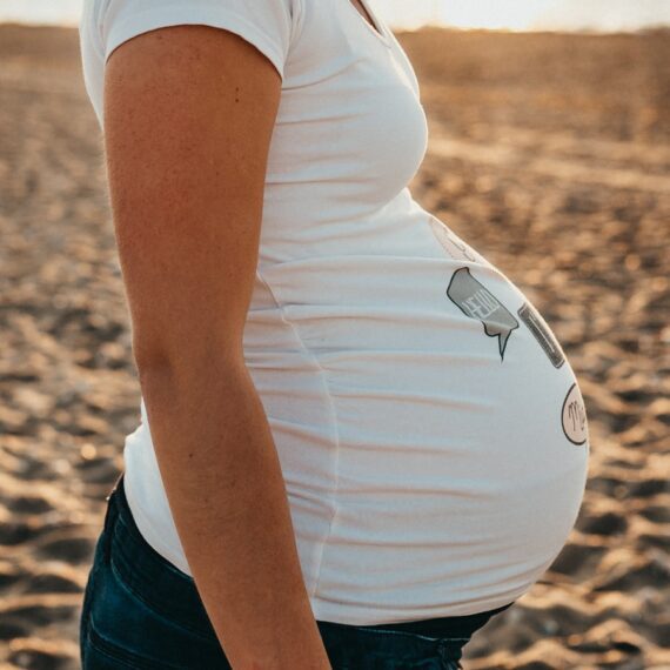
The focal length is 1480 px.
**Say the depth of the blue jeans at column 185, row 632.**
around 1.007 metres

